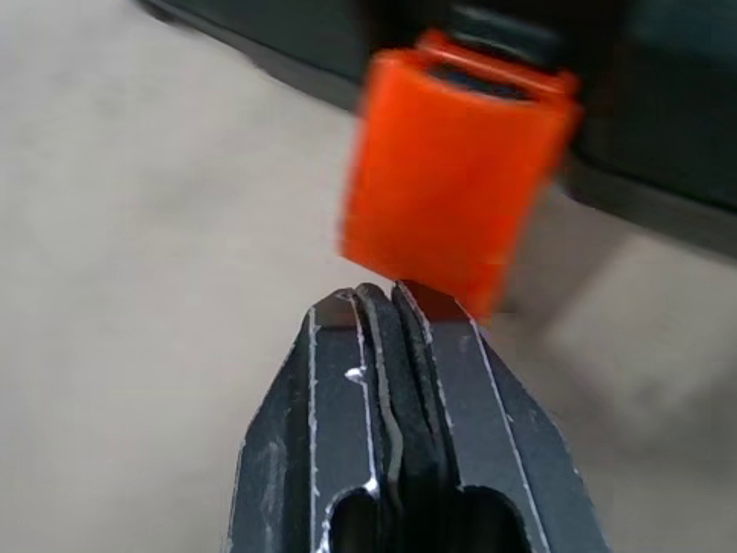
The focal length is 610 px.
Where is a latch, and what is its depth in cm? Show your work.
Pixel: (450, 171)
Endpoints: (390, 278), (490, 57)
Size in the image = sqrt((490 - 390)^2 + (278 - 57)^2) = 243 px
True size ≈ 3.5 cm
Depth = focal length * true size / size in the image = 610 * 3.5 / 243 = 8.8 cm
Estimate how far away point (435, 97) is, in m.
0.08
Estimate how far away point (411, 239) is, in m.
0.09
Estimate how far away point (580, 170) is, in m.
0.10
